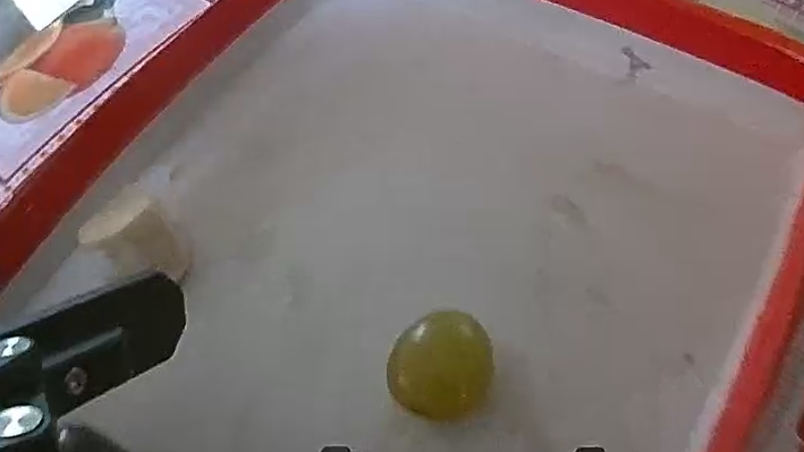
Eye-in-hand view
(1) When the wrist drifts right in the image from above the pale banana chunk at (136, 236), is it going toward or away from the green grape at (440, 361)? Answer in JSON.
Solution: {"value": "toward"}
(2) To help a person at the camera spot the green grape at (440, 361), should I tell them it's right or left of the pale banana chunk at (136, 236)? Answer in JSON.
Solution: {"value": "right"}
